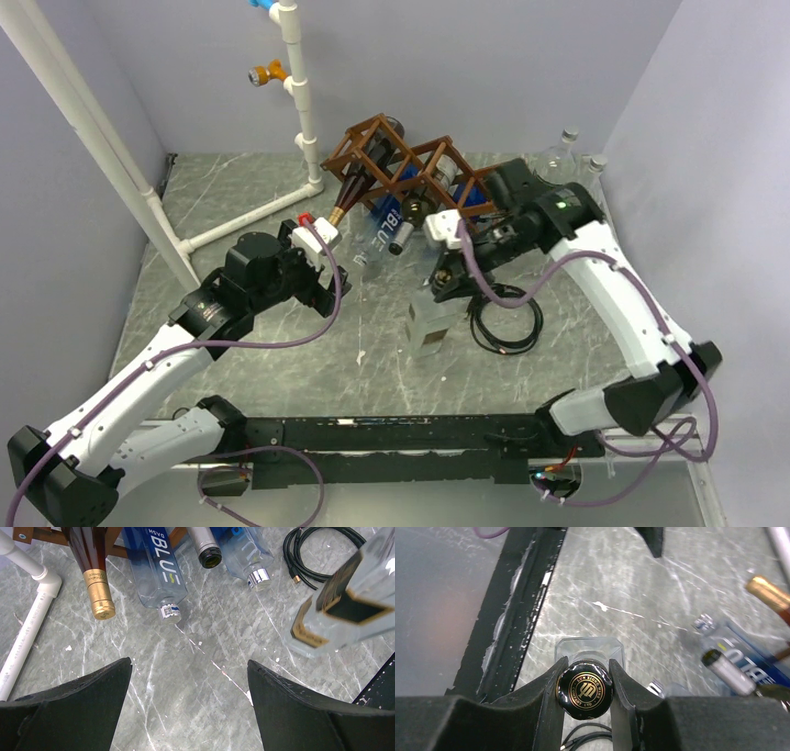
How far would the fingers have to move in a straight line to touch the blue bottle at pixel 156,569? A rough figure will do.

21 cm.

Operator check: the square bottle at pixel 342,606 left or right of TCP?

Right.

Tell me how much farther the gripper must advance to line up with the square bottle at pixel 342,606. A rough figure will do.

6 cm.

